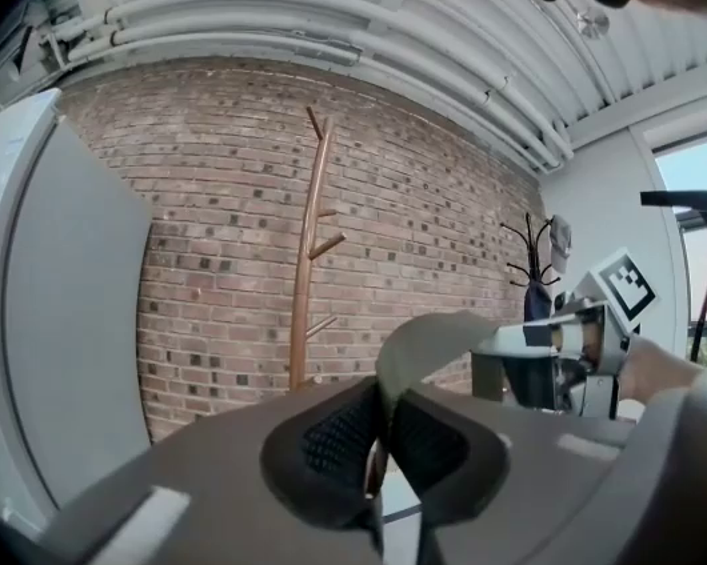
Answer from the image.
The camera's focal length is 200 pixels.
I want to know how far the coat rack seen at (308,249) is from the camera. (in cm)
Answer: 42.8 cm.
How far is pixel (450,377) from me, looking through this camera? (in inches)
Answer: 35.2 in.
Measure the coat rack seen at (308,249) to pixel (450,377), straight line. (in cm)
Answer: 93.6 cm.
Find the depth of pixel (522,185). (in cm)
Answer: 129.9 cm.
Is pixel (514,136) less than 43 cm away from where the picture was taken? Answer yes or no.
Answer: No.
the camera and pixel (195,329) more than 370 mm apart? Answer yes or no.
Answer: Yes.
